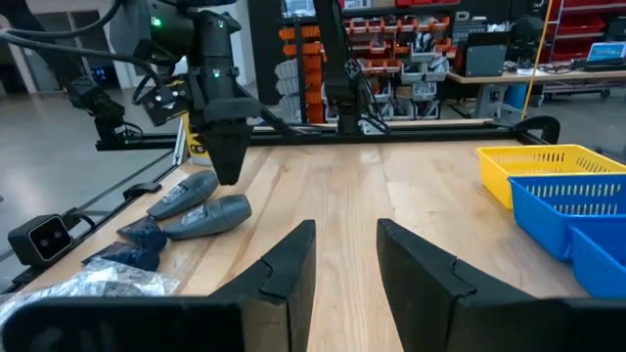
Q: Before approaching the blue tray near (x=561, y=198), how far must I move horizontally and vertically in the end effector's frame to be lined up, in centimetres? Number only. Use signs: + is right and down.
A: (29.9, 10.7)
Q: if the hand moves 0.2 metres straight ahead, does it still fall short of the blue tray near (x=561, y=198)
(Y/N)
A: Y
